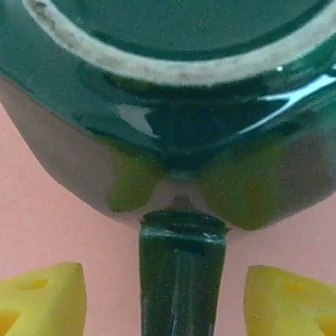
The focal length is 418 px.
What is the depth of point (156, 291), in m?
0.076
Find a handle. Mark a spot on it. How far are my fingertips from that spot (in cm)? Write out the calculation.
Where the fingertips would meet: pixel (166, 286), depth ≈ 9.5 cm
Handle: pixel (181, 297), depth ≈ 7.6 cm
Forward = object depth - fingertip depth = 7.6 - 9.5 = -1.9 cm
Right of the fingertips ≈ 0.2 cm
Down from the fingertips ≈ -0.4 cm
Straight-line distance = sqrt(forward^2 + right^2 + down^2) = sqrt((-1.9)^2 + 0.2^2 + (-0.4)^2) = 2.0 cm
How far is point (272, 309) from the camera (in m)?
0.073
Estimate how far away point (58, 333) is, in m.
0.073
